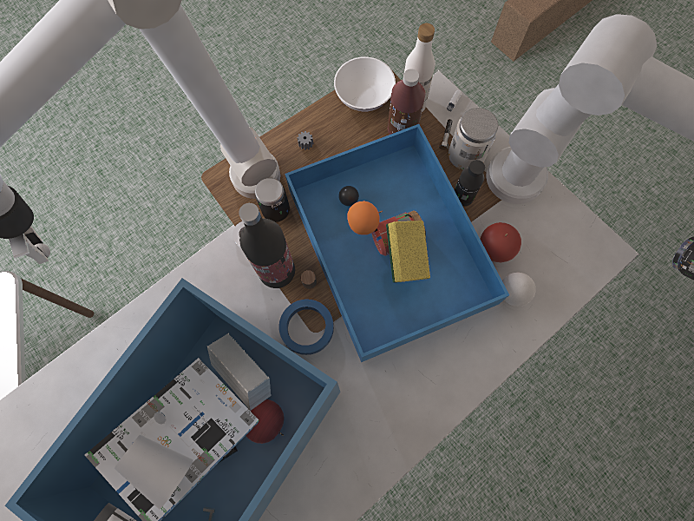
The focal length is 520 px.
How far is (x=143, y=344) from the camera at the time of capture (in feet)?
2.67

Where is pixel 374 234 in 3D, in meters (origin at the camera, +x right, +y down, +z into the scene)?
(0.055, -0.051, 1.037)

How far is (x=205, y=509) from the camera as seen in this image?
91.7 centimetres

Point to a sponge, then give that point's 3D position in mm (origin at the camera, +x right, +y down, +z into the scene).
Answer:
(408, 251), at (114, -17, 965)

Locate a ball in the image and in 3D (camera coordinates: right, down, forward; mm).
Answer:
(519, 289), at (327, 55, 979)

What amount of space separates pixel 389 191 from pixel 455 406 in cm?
46.1

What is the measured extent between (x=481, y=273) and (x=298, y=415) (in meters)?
0.46

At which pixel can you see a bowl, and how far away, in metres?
(364,83), 1.197 metres

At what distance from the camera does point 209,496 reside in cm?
93.0

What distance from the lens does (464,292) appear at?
3.416ft

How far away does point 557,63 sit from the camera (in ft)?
7.14

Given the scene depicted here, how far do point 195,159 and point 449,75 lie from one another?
3.628 feet

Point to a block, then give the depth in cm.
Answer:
(239, 371), 89.1 cm

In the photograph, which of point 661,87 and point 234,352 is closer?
point 661,87

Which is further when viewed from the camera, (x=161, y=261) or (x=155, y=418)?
(x=161, y=261)

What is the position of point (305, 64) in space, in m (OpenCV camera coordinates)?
(-0.175, -0.830, 2.189)

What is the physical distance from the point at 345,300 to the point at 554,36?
1.81 meters

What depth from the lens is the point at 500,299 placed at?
96.8 centimetres

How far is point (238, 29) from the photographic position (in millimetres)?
2251

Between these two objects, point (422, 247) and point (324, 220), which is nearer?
point (422, 247)

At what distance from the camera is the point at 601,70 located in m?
0.70
